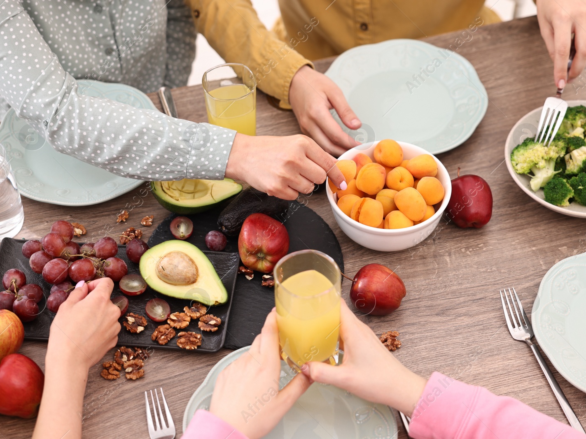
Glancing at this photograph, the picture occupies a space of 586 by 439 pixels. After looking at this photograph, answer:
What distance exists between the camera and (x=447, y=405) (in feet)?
2.60

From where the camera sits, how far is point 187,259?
985 mm

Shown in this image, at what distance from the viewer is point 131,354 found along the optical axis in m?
0.90

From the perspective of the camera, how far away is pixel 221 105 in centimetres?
115

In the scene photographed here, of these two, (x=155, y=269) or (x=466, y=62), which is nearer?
(x=155, y=269)

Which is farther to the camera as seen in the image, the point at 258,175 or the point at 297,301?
the point at 258,175

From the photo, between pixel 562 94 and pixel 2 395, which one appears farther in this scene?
pixel 562 94

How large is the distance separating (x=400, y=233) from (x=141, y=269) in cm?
51

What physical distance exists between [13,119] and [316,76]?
79cm

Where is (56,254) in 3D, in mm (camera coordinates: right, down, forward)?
(-469, 69, 989)

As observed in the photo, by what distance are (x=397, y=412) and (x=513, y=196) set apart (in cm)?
61

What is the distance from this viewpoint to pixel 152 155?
1.06 m

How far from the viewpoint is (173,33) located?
1.69 m

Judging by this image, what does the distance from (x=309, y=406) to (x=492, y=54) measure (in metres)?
1.18

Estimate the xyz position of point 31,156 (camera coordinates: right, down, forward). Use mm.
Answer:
(-653, -158, 1242)

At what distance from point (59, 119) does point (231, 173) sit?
383 millimetres

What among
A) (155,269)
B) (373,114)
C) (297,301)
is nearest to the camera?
(297,301)

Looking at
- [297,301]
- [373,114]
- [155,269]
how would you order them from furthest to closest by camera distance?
[373,114] → [155,269] → [297,301]

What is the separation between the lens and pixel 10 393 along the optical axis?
0.79 m

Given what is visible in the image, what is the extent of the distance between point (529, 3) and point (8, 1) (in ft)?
10.5

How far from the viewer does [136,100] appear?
132 centimetres

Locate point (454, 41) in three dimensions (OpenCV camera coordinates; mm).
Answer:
(479, -531, 1516)

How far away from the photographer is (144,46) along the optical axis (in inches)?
57.7
